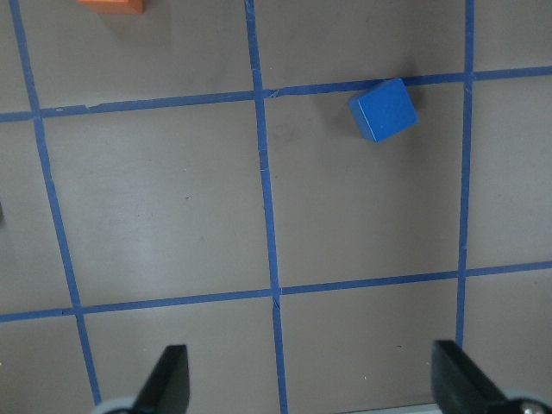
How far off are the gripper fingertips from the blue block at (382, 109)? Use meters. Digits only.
0.305

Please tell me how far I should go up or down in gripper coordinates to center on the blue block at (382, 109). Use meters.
0.131 up

